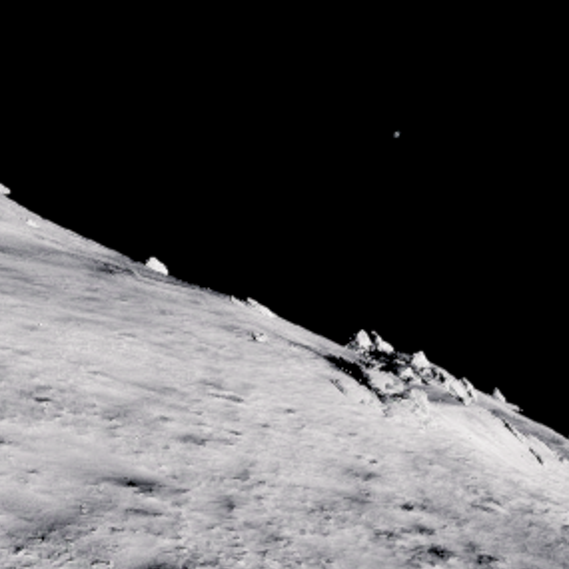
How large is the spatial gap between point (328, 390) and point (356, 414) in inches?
47.2

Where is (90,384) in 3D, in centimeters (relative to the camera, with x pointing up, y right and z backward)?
(-168, -320, -1070)

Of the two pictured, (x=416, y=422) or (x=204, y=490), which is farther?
(x=416, y=422)

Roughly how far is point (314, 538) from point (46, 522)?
3603 millimetres

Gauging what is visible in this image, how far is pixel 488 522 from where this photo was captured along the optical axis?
1272cm

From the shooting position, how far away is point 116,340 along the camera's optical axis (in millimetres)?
13527

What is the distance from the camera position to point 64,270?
18936mm

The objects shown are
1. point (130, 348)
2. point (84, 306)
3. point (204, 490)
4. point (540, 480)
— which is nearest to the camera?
point (204, 490)

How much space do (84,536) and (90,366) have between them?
18.4 ft

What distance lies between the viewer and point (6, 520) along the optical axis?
5919 millimetres

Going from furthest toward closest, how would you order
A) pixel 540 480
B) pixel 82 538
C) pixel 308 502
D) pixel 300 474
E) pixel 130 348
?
pixel 540 480 → pixel 130 348 → pixel 300 474 → pixel 308 502 → pixel 82 538

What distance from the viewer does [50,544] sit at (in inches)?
229

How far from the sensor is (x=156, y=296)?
20.1 meters

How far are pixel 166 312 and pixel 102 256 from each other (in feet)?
33.3

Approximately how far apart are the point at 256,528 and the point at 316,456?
13.9 feet

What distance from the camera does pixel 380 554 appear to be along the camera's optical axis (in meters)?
8.73

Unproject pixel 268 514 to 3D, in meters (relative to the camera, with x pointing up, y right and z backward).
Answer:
(-3.07, -0.20, -8.55)

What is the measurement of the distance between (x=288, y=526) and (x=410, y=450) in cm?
734

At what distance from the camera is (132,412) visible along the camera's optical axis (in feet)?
33.7

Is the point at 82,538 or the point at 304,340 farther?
the point at 304,340

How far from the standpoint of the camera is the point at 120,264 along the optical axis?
1044 inches

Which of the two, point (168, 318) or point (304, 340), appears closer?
point (168, 318)

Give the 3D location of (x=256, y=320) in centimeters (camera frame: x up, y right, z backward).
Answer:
(-136, -100, -2357)
